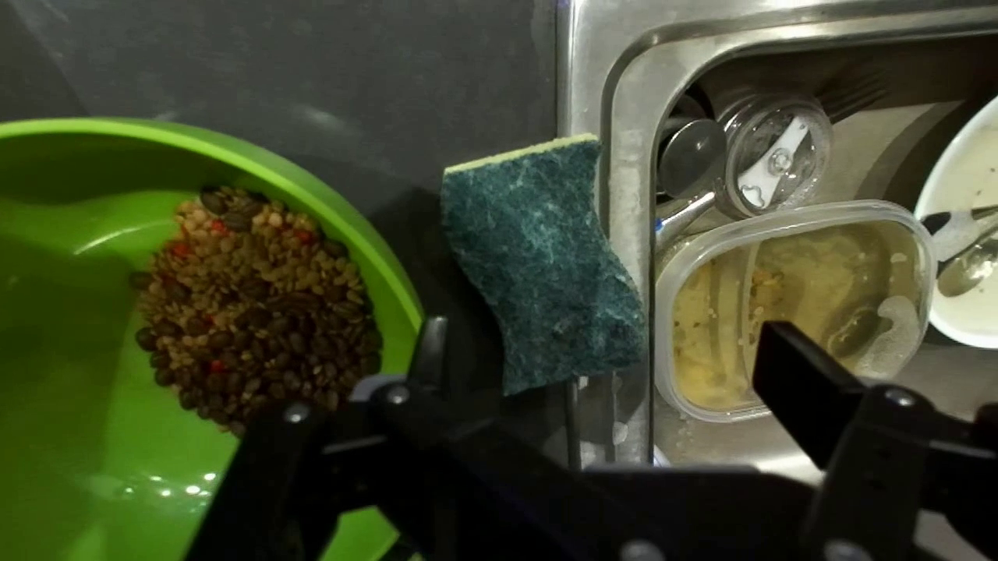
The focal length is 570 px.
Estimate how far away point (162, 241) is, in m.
0.230
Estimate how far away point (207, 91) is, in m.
0.224
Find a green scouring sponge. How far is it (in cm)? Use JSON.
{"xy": [539, 262], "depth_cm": 24.5}
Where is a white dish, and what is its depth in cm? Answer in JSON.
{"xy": [961, 185], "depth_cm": 41.3}
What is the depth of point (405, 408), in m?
0.111
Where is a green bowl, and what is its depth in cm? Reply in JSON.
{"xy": [115, 460], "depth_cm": 24.6}
